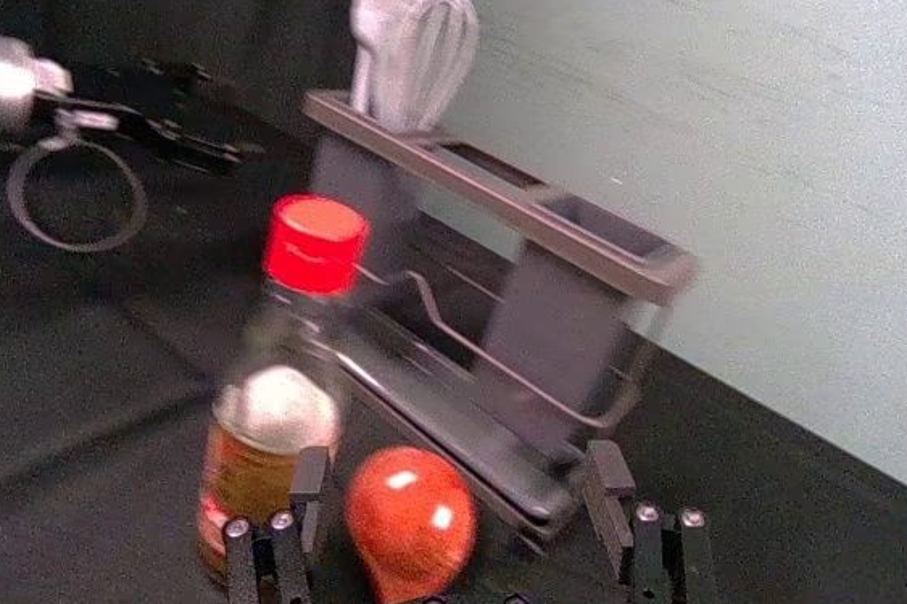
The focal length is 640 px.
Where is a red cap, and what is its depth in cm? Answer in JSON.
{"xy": [316, 234], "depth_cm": 20.0}
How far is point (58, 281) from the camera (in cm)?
41.9
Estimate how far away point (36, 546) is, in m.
0.274
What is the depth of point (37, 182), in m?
0.519
